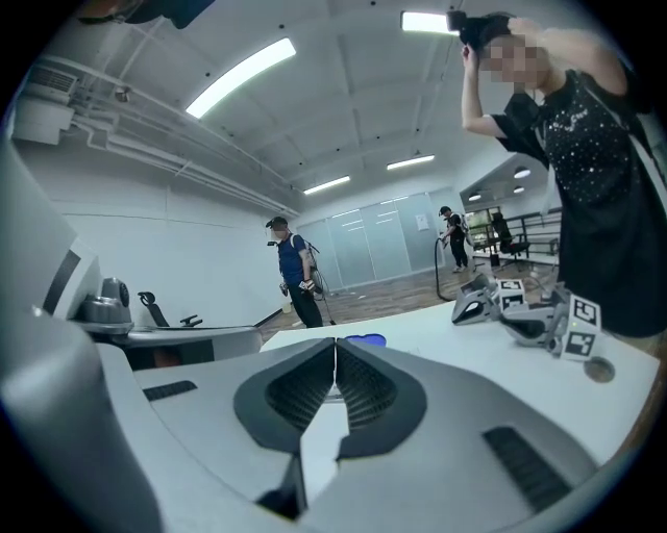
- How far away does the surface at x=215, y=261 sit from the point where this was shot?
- 234.6 cm
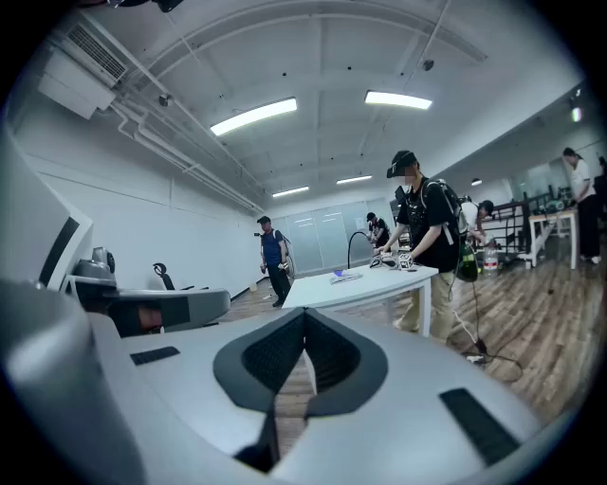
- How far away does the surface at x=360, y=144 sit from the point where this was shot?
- 373.1 cm
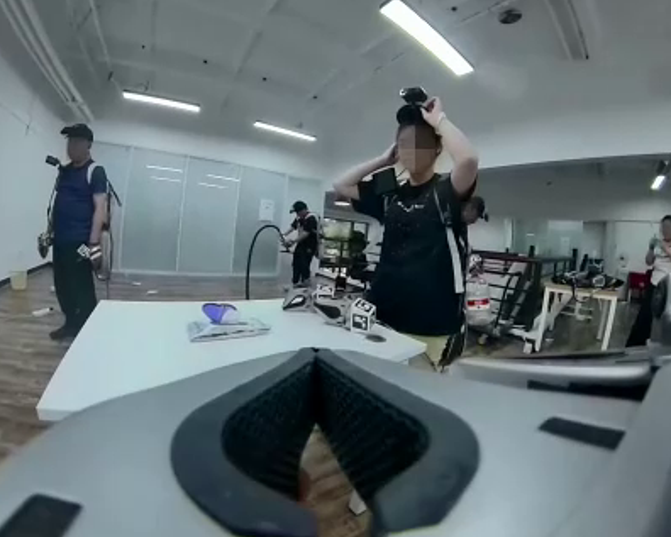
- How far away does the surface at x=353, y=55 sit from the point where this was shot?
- 298.0 cm
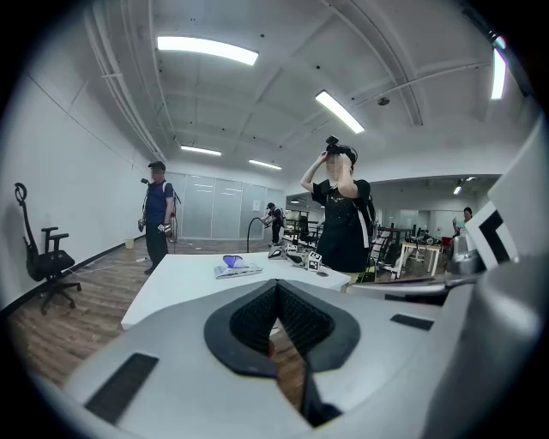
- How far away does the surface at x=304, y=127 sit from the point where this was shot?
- 329.6 cm
